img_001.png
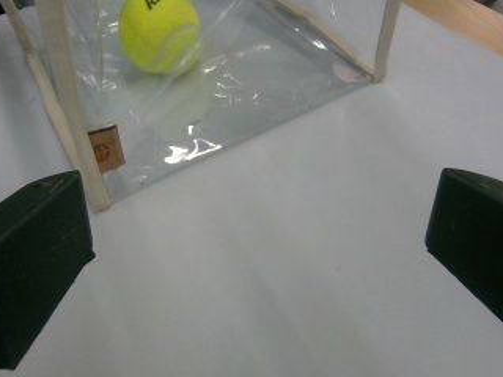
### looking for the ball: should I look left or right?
Left.

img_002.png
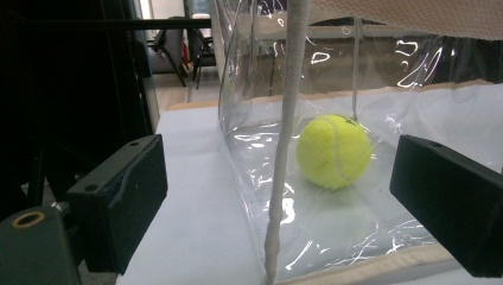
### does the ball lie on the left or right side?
Right.

